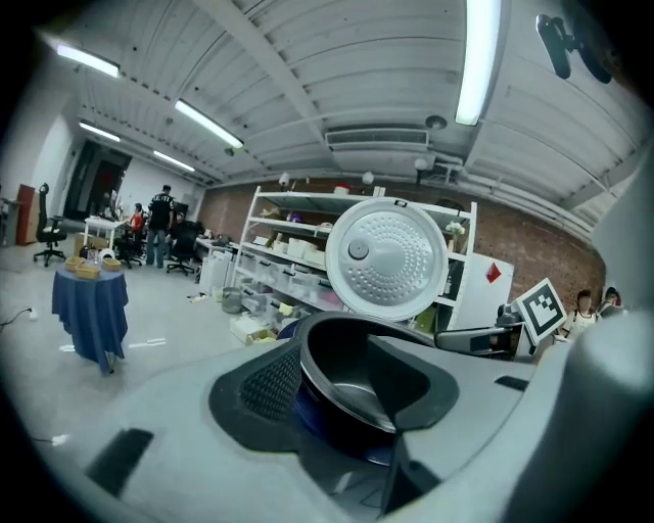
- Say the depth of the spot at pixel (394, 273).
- about 1.0 ft
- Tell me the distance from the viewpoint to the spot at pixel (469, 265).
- about 3.6 ft
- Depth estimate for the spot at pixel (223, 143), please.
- about 7.3 ft
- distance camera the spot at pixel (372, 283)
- about 1.0 ft
